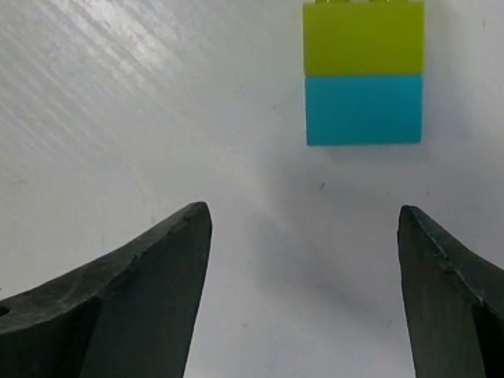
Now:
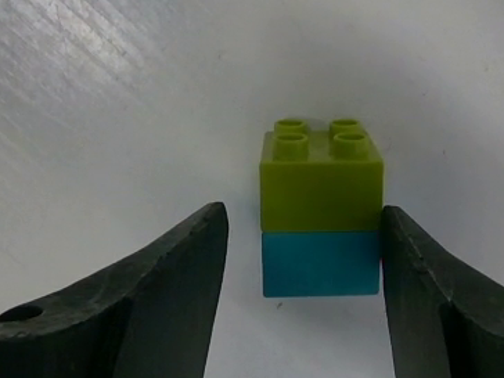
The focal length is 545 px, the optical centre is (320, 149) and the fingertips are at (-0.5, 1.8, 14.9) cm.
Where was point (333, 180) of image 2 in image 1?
[373, 22]
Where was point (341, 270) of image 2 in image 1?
[385, 116]
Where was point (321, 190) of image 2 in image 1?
[362, 33]
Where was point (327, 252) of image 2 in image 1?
[368, 95]
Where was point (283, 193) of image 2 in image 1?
[325, 35]
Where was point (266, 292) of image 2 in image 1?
[310, 140]
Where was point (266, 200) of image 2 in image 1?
[309, 44]
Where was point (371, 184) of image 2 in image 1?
[412, 27]
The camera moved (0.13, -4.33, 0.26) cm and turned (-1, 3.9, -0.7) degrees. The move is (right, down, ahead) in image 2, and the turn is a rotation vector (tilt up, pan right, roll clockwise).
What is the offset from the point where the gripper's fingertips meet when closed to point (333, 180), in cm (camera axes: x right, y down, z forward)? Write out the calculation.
Same point in image 1: (373, 22)
Lens distortion: small
Without the rotation = (373, 22) rotated by (1, -3.9, 0.7) degrees = (337, 13)
Shift in y = 13 - 180 = -167 px
Pixels from centre = 13 - 149 = -136 px
Depth = (focal length * move down - pixels from centre * move ahead) / shift = (545 * (-4.33) - (-136) * 0.26) / (-167) = (-2359.85 - (-35.36)) / (-167) = -2324.49 / (-167) = 13.9 cm
Right of the camera = (x - centre x) * depth / focal length = (333 - 320) * 13.9 / 545 = 0.3 cm
Down from the camera = (y - centre y) * depth / focal length = (180 - 149) * 13.9 / 545 = 0.8 cm
From the fingertips = (right, down, depth) - fingertips = (0.3, 0.8, 13.9) - (-0.5, 1.8, 14.9) = (0.8, -1.0, -1.0) cm
Between the fingers? maybe
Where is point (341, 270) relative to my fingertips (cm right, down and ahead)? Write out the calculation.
Same point in image 1: (385, 116)
Lens distortion: small
Without the rotation = (385, 116) rotated by (1, -3.9, 0.7) degrees = (348, 107)
Shift in y = 107 - 270 = -163 px
Pixels from centre = 107 - 149 = -42 px
Depth = (focal length * move down - pixels from centre * move ahead) / shift = (545 * (-4.33) - (-42) * 0.26) / (-163) = (-2359.85 - (-10.92)) / (-163) = -2348.93 / (-163) = 14.4 cm
Right of the camera = (x - centre x) * depth / focal length = (341 - 320) * 14.4 / 545 = 0.6 cm
Down from the camera = (y - centre y) * depth / focal length = (270 - 149) * 14.4 / 545 = 3.2 cm
From the fingertips = (right, down, depth) - fingertips = (0.6, 3.2, 14.4) - (-0.5, 1.8, 14.9) = (1.1, 1.4, -0.5) cm
Between the fingers? yes
